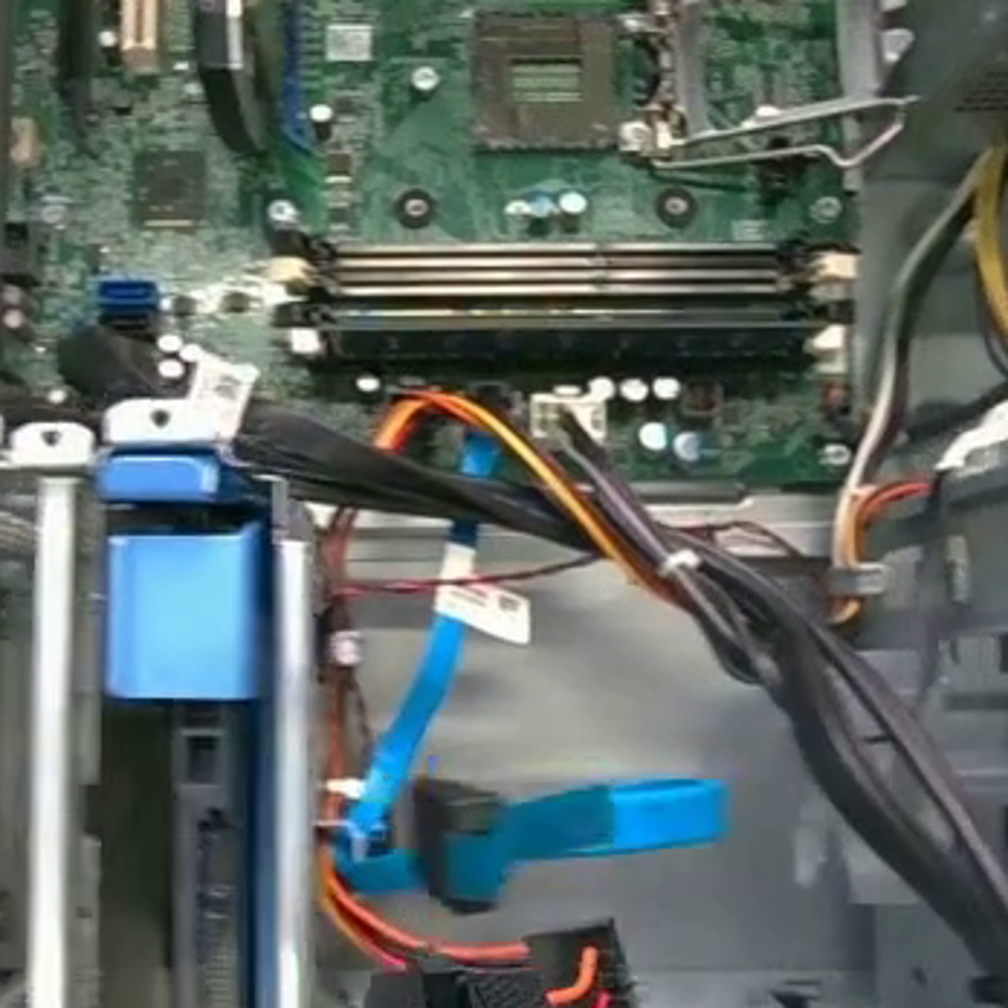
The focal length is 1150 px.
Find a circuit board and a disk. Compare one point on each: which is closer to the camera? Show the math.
Circuit board: pixel (557, 137), depth ≈ 33.0 cm
Disk: pixel (215, 890), depth ≈ 18.6 cm
Compare the depths: 18.6 < 33.0
Answer: disk
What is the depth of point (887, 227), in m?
0.338
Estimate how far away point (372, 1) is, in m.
0.338
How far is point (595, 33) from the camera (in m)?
0.333
